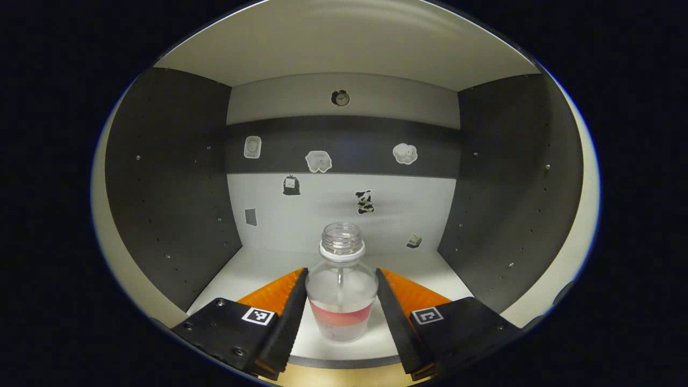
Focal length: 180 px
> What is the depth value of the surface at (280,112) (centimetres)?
~26.3 centimetres
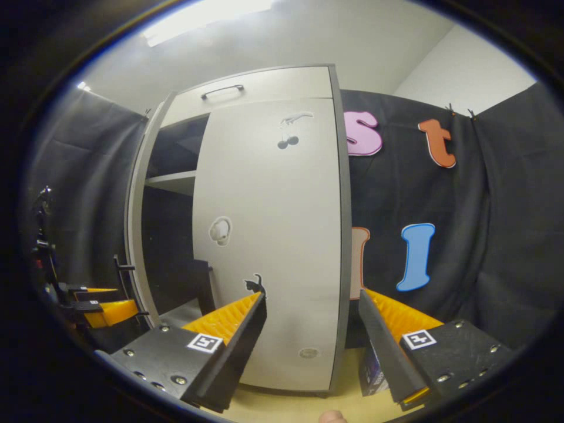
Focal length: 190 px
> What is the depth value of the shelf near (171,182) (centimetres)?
~41.3 centimetres
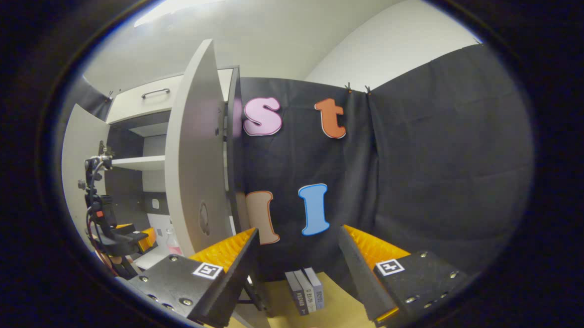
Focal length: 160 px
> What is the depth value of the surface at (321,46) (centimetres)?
~118.0 centimetres
